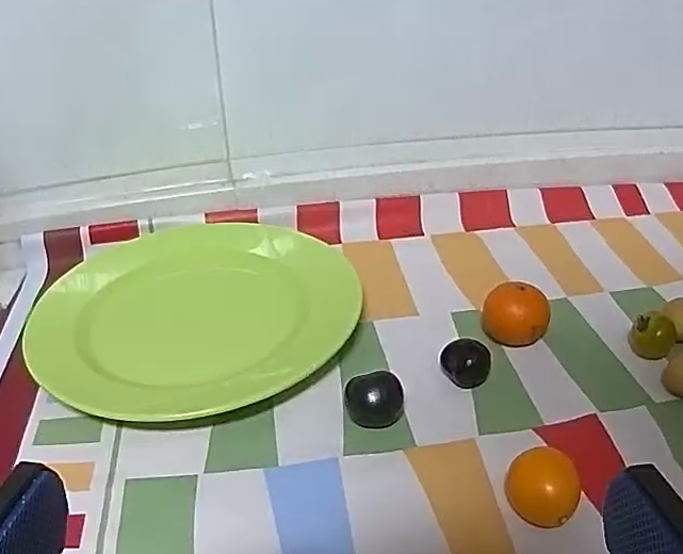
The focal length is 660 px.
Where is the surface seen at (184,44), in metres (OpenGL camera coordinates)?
(-0.118, 0.176, -0.463)

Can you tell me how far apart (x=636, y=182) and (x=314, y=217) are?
303mm

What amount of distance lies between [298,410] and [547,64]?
0.362m

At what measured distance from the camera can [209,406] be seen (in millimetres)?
326

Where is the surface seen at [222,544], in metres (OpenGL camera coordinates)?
(-0.053, -0.119, -0.271)

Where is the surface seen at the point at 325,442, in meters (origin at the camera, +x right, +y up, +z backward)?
(-0.008, -0.084, -0.327)

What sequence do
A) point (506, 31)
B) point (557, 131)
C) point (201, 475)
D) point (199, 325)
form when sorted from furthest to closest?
1. point (557, 131)
2. point (506, 31)
3. point (199, 325)
4. point (201, 475)

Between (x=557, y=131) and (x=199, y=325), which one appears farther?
(x=557, y=131)

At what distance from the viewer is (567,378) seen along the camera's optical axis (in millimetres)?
358

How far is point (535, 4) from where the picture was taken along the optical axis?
1.600 ft

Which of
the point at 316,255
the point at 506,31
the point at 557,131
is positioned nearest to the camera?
the point at 316,255

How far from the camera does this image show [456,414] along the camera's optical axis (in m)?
0.340

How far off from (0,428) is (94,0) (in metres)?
0.310

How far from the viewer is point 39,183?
497 mm

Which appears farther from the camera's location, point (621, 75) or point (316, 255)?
point (621, 75)

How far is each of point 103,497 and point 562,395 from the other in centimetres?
24.9

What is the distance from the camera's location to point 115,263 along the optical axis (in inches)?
18.41

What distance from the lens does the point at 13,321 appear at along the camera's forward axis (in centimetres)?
44.1

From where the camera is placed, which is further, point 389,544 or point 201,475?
point 201,475

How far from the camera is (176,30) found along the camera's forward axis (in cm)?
45.7

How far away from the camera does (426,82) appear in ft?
1.673

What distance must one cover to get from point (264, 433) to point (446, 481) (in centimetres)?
9.9

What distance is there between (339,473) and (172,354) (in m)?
0.139
